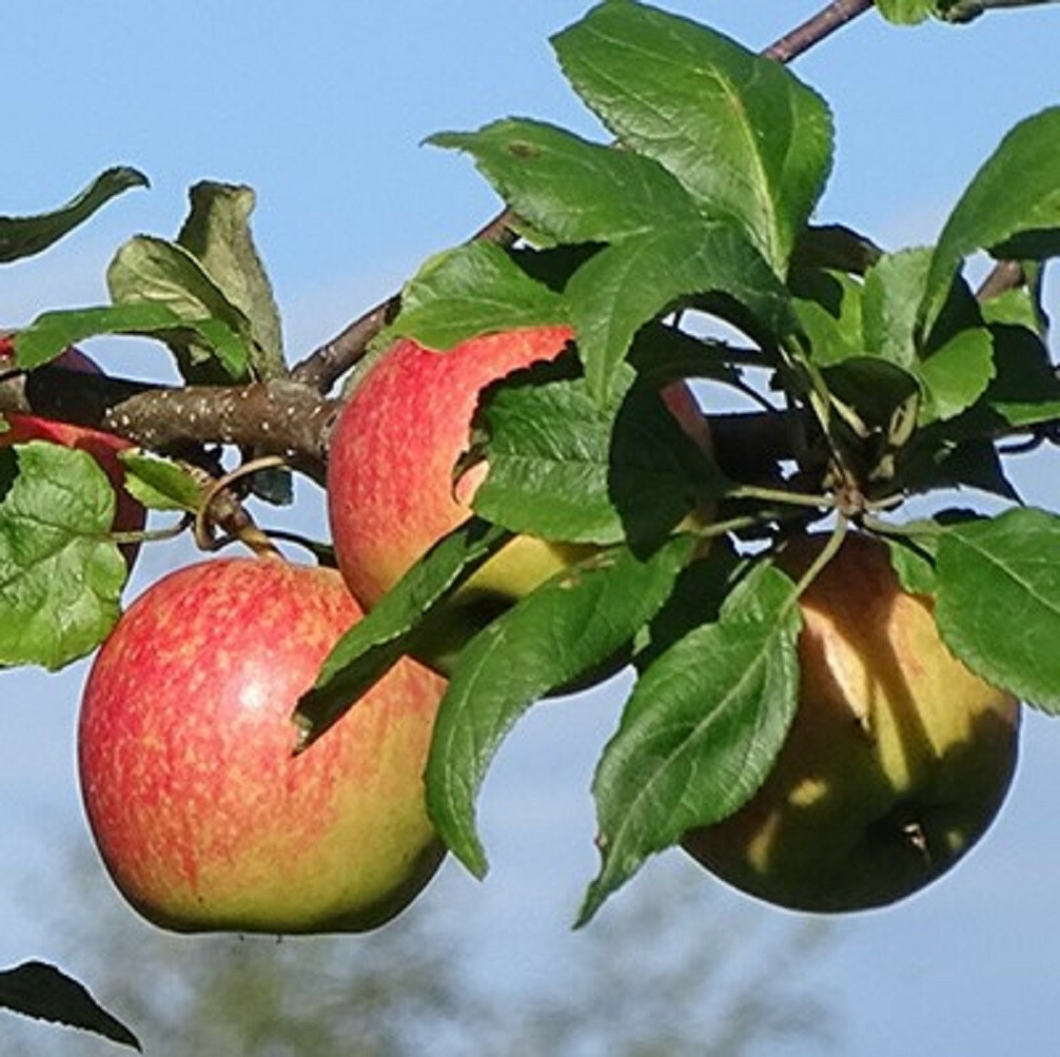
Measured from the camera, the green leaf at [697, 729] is 91 cm away.
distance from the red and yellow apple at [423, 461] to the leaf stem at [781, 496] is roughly 12 cm
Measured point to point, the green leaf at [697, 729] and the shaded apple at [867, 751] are 11 cm apart.
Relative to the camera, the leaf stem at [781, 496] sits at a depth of 94 cm.
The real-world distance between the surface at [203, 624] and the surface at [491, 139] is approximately 23 cm.
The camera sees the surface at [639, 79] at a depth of 96 cm.
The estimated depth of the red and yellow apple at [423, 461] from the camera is 104 cm.
